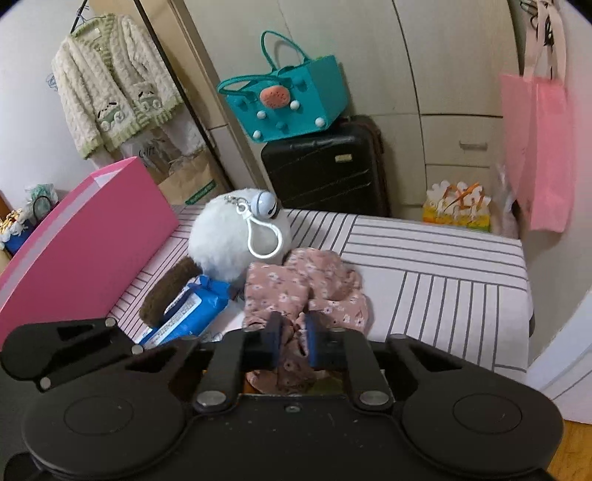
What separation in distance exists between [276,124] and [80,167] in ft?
4.362

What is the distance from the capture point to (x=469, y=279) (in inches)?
6.35

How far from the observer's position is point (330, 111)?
69.5 cm

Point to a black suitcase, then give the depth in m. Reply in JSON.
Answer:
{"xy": [326, 170], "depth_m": 0.775}

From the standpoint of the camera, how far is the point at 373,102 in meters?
0.756

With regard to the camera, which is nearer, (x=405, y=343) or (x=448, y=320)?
(x=405, y=343)

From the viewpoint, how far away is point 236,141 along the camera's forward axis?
124.4 cm

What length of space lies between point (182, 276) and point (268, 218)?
0.073m

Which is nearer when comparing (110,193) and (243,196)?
(243,196)

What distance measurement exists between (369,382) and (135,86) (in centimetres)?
132.7

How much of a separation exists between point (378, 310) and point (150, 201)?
0.915 feet

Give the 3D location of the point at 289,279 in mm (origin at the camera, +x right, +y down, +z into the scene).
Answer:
(-2, 13, 157)

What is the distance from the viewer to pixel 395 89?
2.271ft

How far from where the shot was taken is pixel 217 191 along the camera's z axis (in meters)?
1.330

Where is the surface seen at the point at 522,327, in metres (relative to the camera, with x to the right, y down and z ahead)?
(0.144, 0.044, 0.123)

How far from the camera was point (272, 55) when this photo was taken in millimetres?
751

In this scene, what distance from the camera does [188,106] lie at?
0.786 m

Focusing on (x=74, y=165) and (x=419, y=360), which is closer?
(x=419, y=360)
